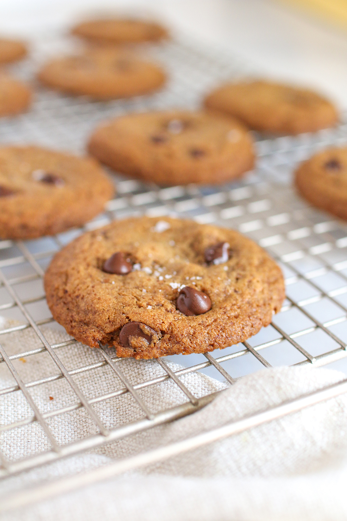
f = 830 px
Q1. The chocolate chip @ (192, 302) — depth? (Unit: centimetres)
A1. 25.2 cm.

Q2. wondering how long the cookie @ (163, 288) is
(Unit: centimetres)
A2. 7.5 cm.

Q3. I'm about to grab the chocolate chip @ (192, 302). How wide is it? (Unit: centimetres)
A3. 1.0 cm.

Q4. Estimate how far from the lens the cookie @ (163, 288) is. (Unit: centimetres)
A4. 26.0 cm.

